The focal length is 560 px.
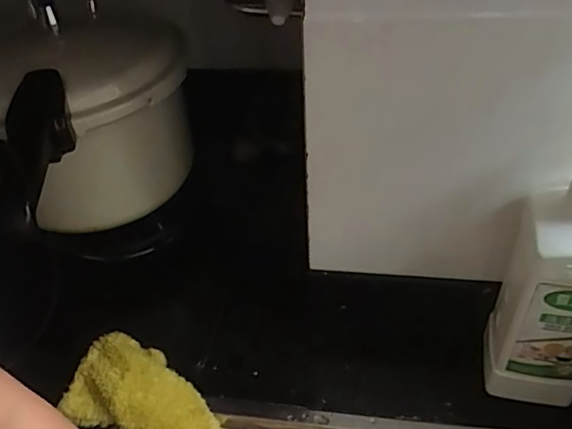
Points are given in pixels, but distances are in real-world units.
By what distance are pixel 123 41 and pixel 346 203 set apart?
32.0cm

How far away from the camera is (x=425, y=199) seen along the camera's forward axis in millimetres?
500

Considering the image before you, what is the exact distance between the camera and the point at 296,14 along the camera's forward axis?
19.50 inches

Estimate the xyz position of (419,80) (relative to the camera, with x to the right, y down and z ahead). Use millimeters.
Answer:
(100, -101, 433)

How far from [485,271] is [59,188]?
1.416 ft

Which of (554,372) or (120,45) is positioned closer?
(554,372)

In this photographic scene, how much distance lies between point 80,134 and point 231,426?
12.62 inches

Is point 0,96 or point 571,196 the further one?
point 0,96

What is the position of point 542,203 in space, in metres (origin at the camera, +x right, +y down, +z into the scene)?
(0.194, -0.008, 0.436)

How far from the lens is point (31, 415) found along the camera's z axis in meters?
0.38

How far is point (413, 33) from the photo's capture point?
1.346ft

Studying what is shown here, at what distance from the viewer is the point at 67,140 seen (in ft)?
1.66

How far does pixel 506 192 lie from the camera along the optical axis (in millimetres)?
488

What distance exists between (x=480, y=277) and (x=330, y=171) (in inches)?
7.48

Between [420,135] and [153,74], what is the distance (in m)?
0.27

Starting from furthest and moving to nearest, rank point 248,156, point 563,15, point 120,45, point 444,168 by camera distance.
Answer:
point 248,156, point 120,45, point 444,168, point 563,15

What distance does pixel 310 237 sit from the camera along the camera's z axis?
21.45 inches

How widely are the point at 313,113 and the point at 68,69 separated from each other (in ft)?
0.96

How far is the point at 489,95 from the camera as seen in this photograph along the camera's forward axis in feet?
1.42

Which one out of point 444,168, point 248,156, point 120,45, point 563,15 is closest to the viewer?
point 563,15

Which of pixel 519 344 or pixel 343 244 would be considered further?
pixel 343 244

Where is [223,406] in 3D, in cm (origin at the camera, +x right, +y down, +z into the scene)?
(-6.2, 19.3, 55.1)

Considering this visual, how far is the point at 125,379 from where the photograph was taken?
53.5cm
